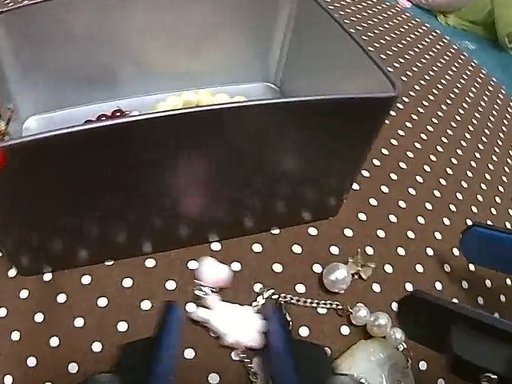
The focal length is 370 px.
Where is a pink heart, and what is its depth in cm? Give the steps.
Pixel: (214, 271)
Endpoints: (197, 267), (232, 281)
Apparent size = √((232 - 197)² + (281 - 267)²) = 38 px
True size ≈ 1.4 cm
Distance from the camera = focal length × true size / apparent size = 370 × 1.4 / 38 = 13.6 cm
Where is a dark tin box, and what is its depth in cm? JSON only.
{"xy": [163, 169], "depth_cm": 10.5}
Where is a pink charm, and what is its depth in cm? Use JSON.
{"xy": [230, 322], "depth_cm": 12.3}
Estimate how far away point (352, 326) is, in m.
0.133
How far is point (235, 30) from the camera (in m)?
0.168
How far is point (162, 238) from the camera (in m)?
0.136
